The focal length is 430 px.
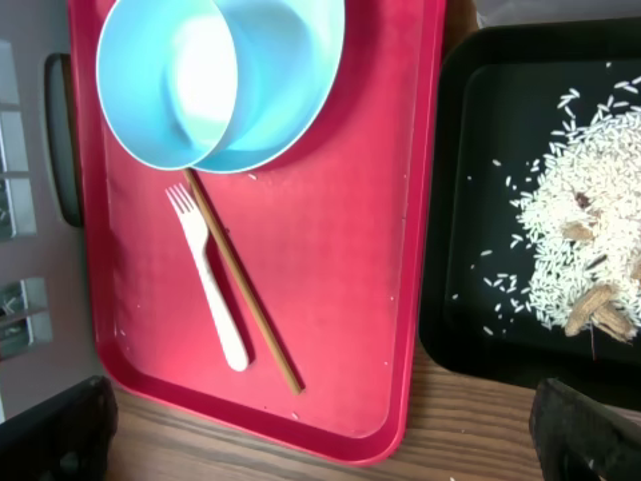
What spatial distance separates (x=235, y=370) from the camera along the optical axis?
0.36 metres

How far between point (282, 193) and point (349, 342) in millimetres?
121

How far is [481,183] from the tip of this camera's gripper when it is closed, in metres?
0.21

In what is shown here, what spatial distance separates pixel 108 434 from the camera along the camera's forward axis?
0.09 metres

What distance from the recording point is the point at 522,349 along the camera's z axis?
268mm

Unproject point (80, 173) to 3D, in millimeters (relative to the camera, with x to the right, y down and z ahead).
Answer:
(-212, -60, 382)

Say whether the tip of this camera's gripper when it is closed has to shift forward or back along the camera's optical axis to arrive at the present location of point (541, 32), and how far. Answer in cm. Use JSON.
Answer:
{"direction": "forward", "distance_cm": 11.3}

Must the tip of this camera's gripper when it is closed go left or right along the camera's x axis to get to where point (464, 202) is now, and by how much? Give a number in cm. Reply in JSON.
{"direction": "right", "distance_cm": 8.9}

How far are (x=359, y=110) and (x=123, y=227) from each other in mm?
241

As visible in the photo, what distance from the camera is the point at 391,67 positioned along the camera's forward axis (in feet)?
0.89

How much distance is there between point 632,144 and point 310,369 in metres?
0.26

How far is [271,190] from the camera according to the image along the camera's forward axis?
322 millimetres

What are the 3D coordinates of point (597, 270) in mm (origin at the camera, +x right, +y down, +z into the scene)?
(157, 17, 242)

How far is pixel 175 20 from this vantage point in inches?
12.60

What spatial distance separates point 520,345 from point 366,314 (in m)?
0.10

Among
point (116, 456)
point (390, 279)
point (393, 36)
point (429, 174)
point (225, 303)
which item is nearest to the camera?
point (429, 174)

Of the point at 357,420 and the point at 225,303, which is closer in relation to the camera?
the point at 357,420

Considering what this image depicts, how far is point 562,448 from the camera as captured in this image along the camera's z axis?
8.3 cm

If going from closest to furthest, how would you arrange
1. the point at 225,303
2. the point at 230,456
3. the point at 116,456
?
1. the point at 225,303
2. the point at 230,456
3. the point at 116,456

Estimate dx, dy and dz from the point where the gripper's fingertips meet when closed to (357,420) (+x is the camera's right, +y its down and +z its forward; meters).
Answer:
(0.028, 0.102, 0.235)

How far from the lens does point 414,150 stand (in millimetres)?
274

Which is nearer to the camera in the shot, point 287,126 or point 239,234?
point 287,126

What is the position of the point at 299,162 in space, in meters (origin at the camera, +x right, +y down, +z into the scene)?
(-0.015, -0.056, 0.309)

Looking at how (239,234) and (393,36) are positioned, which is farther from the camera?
(239,234)

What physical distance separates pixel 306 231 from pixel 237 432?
0.20 m

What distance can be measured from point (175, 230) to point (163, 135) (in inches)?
3.19

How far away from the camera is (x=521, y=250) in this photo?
0.26 m
